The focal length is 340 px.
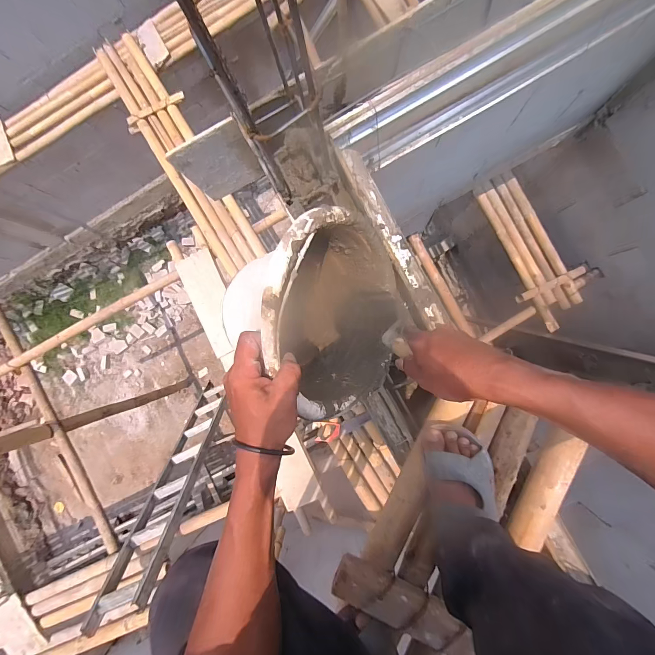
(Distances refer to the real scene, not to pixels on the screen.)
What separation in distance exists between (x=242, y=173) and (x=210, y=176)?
0.291ft

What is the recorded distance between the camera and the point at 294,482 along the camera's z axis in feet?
7.394

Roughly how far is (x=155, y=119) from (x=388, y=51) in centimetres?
223.8

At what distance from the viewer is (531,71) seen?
77.7 centimetres

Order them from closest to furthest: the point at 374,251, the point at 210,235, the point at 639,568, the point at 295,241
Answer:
the point at 295,241
the point at 374,251
the point at 639,568
the point at 210,235

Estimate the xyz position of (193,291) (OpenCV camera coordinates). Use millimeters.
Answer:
(-922, -244, 2346)

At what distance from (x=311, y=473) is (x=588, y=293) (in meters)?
2.138

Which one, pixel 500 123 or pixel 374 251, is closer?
pixel 374 251

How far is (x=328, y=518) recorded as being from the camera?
7.151 feet

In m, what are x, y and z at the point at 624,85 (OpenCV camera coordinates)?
(1.183, -0.966, 1.363)

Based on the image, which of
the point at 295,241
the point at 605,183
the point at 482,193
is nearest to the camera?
the point at 295,241

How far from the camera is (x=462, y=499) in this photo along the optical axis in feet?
1.629

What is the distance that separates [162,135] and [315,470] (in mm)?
2474

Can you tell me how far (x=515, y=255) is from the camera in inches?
82.39

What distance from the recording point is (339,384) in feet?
1.571

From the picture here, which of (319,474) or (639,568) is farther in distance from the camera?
(319,474)

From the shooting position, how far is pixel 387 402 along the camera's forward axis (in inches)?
24.67

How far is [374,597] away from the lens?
0.525 m

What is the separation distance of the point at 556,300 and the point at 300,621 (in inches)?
91.19

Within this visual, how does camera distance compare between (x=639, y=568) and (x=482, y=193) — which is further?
(x=482, y=193)

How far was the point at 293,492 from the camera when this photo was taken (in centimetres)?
223.1

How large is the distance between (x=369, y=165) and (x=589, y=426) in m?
0.724

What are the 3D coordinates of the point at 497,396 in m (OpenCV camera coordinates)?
(0.143, 0.058, 0.288)
